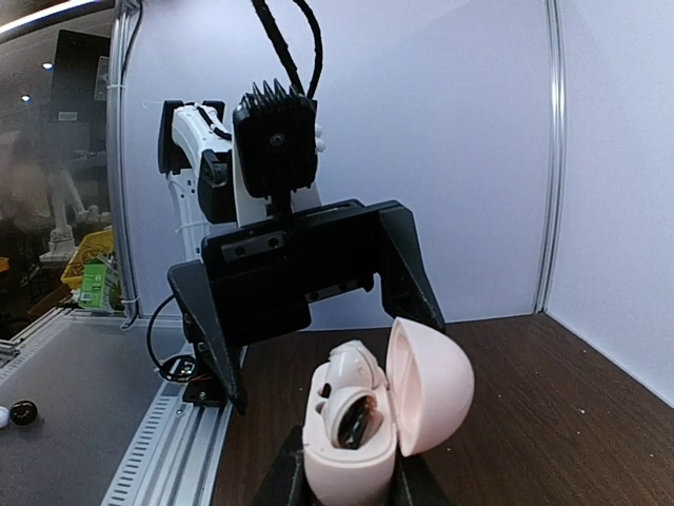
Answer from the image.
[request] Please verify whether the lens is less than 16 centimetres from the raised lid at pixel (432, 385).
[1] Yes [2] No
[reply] [1]
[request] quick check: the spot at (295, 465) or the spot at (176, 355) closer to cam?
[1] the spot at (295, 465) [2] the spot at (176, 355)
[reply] [1]
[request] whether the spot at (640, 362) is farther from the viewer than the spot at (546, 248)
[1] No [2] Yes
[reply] [1]
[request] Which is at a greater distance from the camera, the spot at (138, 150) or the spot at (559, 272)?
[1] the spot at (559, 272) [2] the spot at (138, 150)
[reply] [1]
